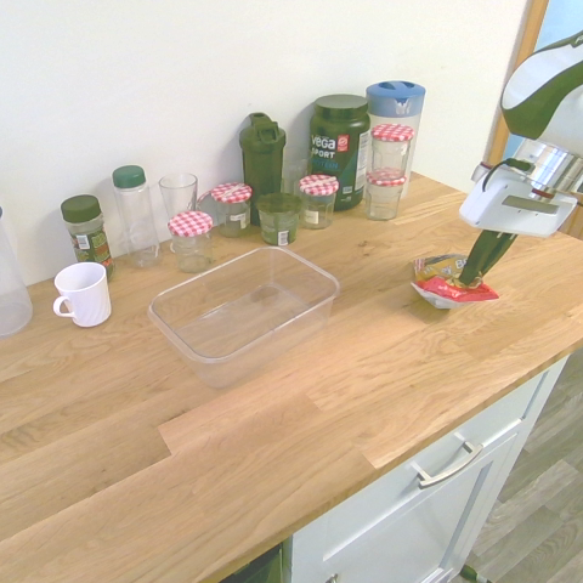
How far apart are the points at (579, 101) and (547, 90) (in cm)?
3.7
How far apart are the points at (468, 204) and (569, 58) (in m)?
0.21
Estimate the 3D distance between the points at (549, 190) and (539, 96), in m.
0.19
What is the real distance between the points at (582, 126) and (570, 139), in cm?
1.8
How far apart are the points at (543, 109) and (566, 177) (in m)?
0.16
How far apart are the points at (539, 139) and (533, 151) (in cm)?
9.1
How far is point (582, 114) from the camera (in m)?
0.51
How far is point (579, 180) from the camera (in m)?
0.64
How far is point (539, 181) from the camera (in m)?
0.64
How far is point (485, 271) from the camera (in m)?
0.75
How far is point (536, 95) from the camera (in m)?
0.52
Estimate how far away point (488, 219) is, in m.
0.66
